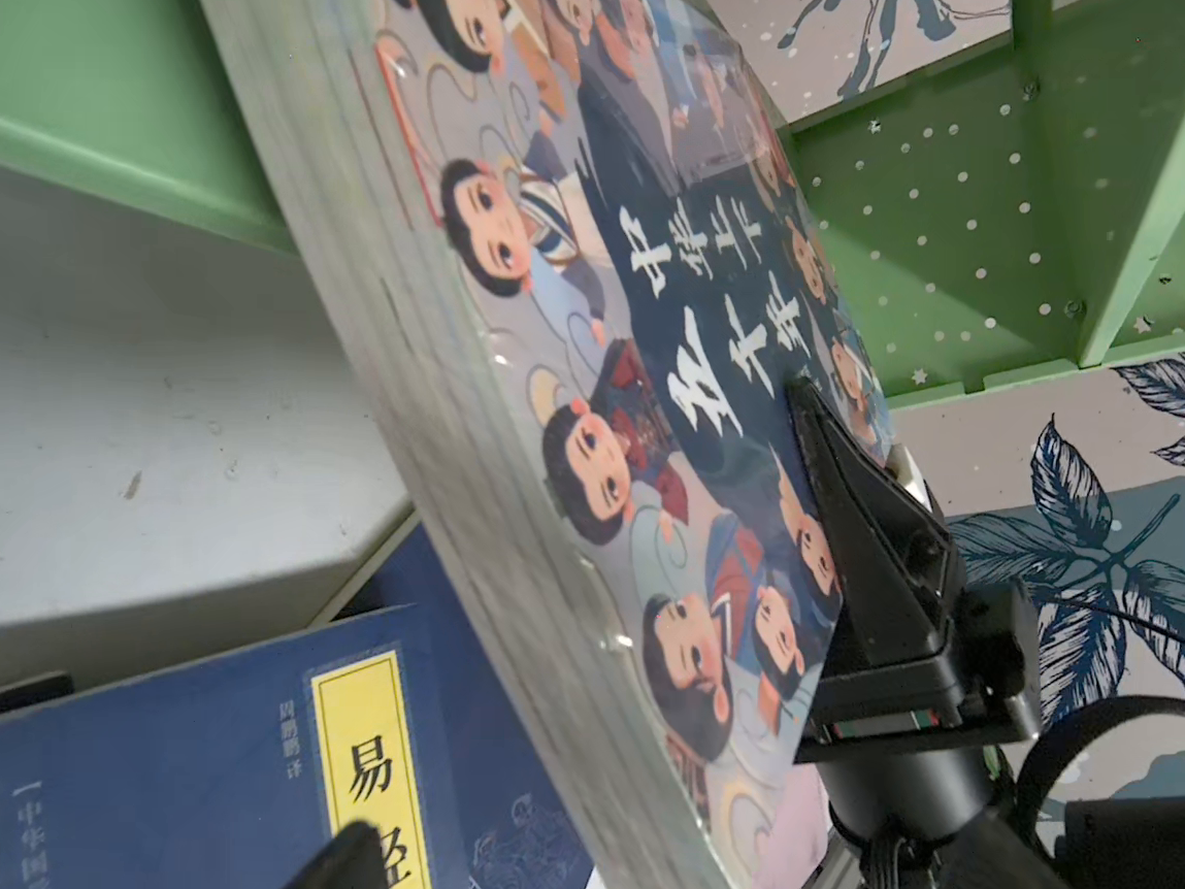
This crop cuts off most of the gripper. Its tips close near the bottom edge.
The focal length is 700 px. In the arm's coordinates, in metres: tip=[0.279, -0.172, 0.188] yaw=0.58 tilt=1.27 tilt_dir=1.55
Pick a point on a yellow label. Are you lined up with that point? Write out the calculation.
Yellow label: pixel (356, 696)
Spot straight below the gripper: (82, 841)
Offset right in the image ~ 0.065 m
Offset up in the image ~ 0.037 m
Image right, in the arm's axes = (cos(yaw), sin(yaw)) = (cos(0.58), sin(0.58)) = (0.836, 0.548)
Image up, in the arm's axes = (-sin(yaw), cos(yaw)) = (-0.548, 0.836)
Move = offset right * image right + offset up * image up = 0.065 * (0.836, 0.548) + 0.037 * (-0.548, 0.836) = (0.034, 0.067) m
Goal = tip + move = (0.279, -0.172) + (0.034, 0.067) = (0.313, -0.105) m
Distance to move = sqrt(0.034**2 + 0.067**2) = 0.075 m
Lined up (within 0.02 m)? 0.075 >= 0.02, so no
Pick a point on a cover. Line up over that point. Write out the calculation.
Cover: pixel (123, 813)
Spot straight below the gripper: (82, 841)
Offset right in the image ~ 0.006 m
Offset up in the image ~ 0.006 m
Image right, in the arm's axes = (cos(yaw), sin(yaw)) = (cos(0.58), sin(0.58)) = (0.836, 0.548)
Image up, in the arm's axes = (-sin(yaw), cos(yaw)) = (-0.548, 0.836)
Move = offset right * image right + offset up * image up = 0.006 * (0.836, 0.548) + 0.006 * (-0.548, 0.836) = (0.002, 0.008) m
Goal = tip + move = (0.279, -0.172) + (0.002, 0.008) = (0.281, -0.164) m
Distance to move = sqrt(0.002**2 + 0.008**2) = 0.008 m
Lined up before moving (within 0.02 m)? 0.008 < 0.02, so yes
